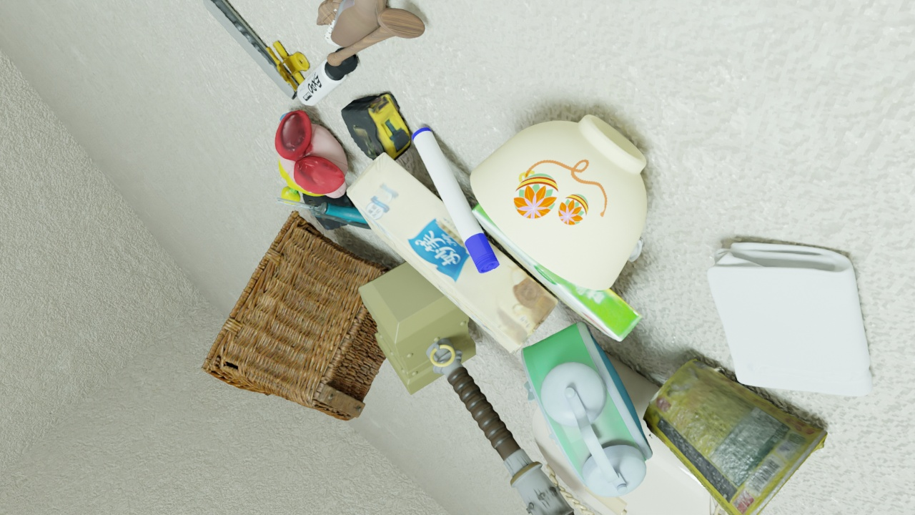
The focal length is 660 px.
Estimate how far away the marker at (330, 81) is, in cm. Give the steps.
Edge pixels: (303, 104), (355, 54)
Actual span across the line of sight ~ 6.9 cm
Span in pixels = sqrt((355 - 303)**2 + (104 - 54)**2) = 72 px
Distance from the camera = focal length * actual span / span in pixels = 660 * 6.9 / 72 = 63.2 cm
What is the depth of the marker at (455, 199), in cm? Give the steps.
Edge pixels: (419, 128), (490, 271)
Actual span across the line of sight ~ 13.6 cm
Span in pixels = sqrt((490 - 419)**2 + (271 - 128)**2) = 160 px
Distance from the camera = focal length * actual span / span in pixels = 660 * 13.6 / 160 = 56.1 cm
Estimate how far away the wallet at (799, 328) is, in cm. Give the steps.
Edge pixels: (717, 312), (862, 312)
Actual span across the line of sight ~ 9.1 cm
Span in pixels = 862 - 717 = 145 px
Distance from the camera = focal length * actual span / span in pixels = 660 * 9.1 / 145 = 41.4 cm
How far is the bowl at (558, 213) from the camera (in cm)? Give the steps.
Edge pixels: (481, 162), (616, 280)
Actual span across the line of sight ~ 11.4 cm
Span in pixels = sqrt((616 - 481)**2 + (280 - 162)**2) = 179 px
Distance from the camera = focal length * actual span / span in pixels = 660 * 11.4 / 179 = 42.0 cm
